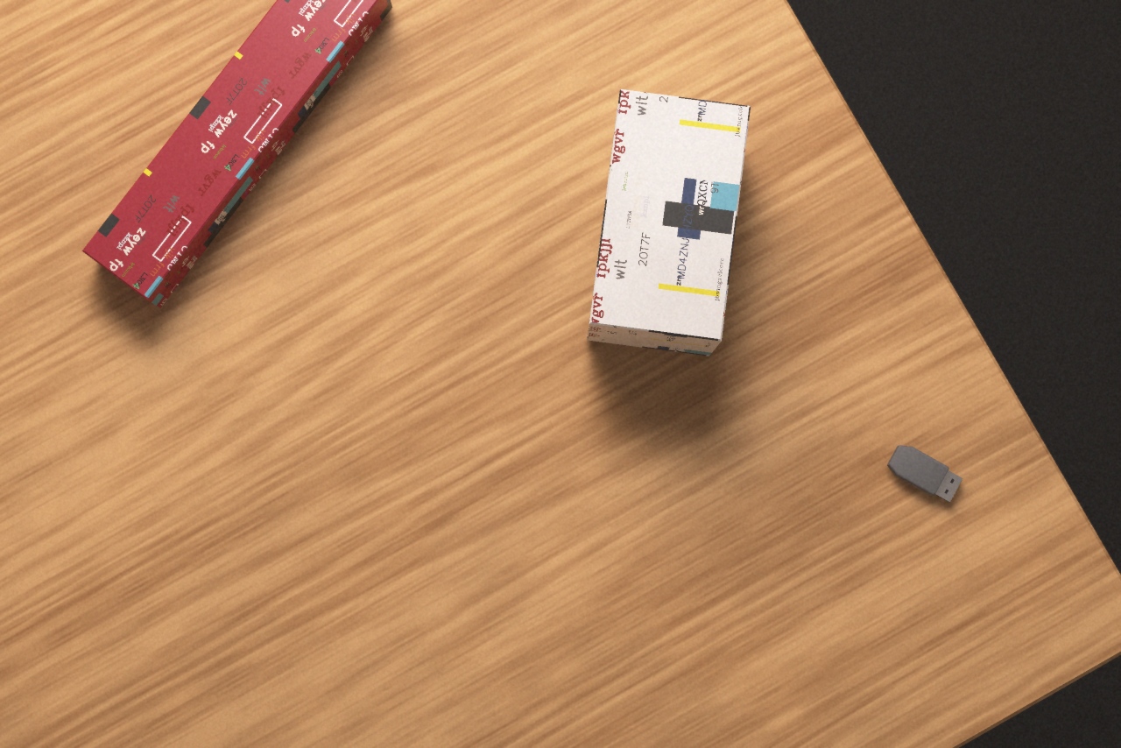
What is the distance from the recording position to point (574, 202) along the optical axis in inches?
39.92

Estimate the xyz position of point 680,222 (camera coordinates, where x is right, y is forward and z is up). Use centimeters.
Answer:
(5.8, 93.6, 7.3)

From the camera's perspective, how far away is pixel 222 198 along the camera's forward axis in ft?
3.210

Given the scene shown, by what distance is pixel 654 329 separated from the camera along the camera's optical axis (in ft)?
3.055

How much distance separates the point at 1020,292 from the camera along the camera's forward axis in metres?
1.930

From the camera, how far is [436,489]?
1.001 m

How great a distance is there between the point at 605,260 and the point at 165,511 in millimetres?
266

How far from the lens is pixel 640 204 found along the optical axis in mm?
937

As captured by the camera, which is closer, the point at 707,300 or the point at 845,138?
the point at 707,300

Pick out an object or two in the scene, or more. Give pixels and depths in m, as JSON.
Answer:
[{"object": "plug", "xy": [924, 472], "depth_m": 0.993}]

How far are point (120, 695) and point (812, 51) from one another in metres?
0.491

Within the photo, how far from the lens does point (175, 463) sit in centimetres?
100.1

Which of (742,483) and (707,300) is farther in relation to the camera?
(742,483)

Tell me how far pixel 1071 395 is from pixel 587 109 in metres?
1.041

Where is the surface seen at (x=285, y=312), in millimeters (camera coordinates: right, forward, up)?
(-143, 1009, 32)

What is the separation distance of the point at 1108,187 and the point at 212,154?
1205 millimetres

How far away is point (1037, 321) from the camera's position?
1927 mm
